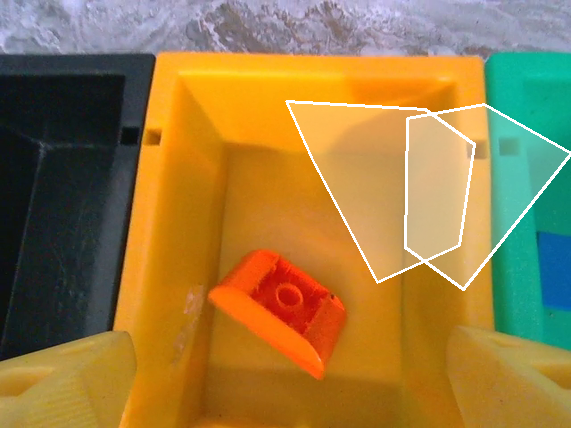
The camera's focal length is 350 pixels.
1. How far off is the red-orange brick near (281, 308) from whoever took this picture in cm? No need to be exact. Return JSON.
{"answer_cm": 15}
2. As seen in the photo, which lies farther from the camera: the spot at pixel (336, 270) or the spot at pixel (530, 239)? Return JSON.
{"answer": "spot at pixel (336, 270)"}
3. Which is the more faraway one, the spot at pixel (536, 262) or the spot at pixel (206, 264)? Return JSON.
{"answer": "spot at pixel (206, 264)"}
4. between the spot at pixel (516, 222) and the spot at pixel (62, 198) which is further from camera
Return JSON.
{"answer": "spot at pixel (62, 198)"}
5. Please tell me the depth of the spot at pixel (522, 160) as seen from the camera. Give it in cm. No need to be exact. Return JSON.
{"answer_cm": 11}
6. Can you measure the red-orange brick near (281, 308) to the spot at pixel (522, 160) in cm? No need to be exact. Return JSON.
{"answer_cm": 10}
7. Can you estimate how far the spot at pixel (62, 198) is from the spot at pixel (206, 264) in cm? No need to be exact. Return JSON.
{"answer_cm": 11}
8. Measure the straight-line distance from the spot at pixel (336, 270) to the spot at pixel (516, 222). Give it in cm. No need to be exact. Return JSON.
{"answer_cm": 9}
